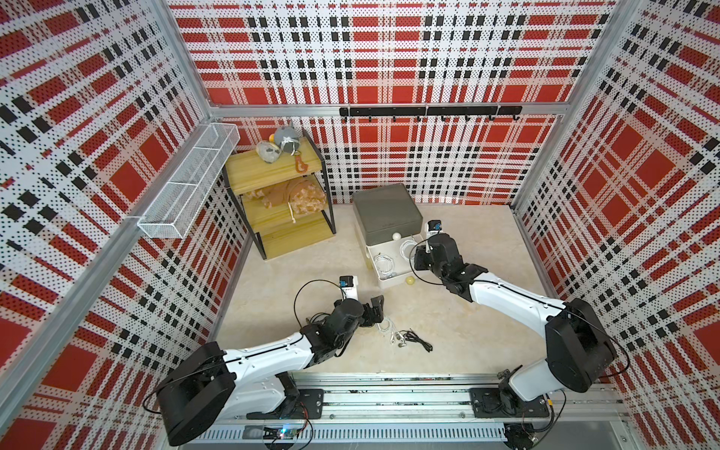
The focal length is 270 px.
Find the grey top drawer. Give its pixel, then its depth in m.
(385, 212), 0.923 m
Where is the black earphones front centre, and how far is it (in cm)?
(409, 336), 86.8 cm
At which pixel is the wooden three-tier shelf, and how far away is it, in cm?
(285, 199), 92.3 cm
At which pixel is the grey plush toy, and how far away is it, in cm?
(287, 137), 87.6 cm
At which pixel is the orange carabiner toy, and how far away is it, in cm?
(301, 167), 87.1 cm
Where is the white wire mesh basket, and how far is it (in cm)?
(171, 215), 69.5 cm
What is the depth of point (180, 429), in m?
0.40
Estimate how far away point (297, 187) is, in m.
0.90
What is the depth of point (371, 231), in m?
0.87
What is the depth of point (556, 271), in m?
1.02
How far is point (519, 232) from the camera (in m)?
1.15
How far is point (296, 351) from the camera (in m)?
0.56
